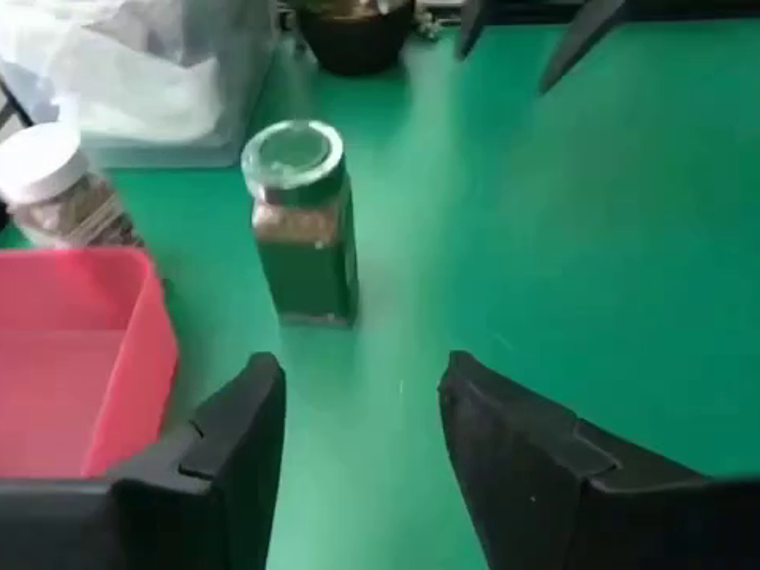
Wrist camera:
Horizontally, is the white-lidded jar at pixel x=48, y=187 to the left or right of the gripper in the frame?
left
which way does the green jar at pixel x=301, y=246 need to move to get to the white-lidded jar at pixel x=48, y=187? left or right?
left
